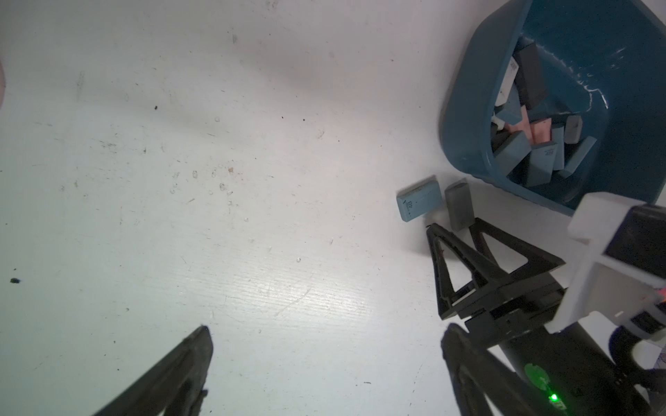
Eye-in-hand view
Query: Suppose the robot wants the grey eraser at pixel (x=456, y=194) to leave its view as fast as possible. Should it rotate the camera left or right?
Result: Left.
Query: If the arm reached for the image centre instead of the grey-blue eraser at pixel (x=514, y=149), which way would it be off from the grey-blue eraser at pixel (x=514, y=149), left or right?
Result: Left.
Query: If a perception system reported the grey eraser at pixel (x=456, y=194)'s side relative to the gripper in the camera view without error, which side would it report, right or left?
Result: Right.
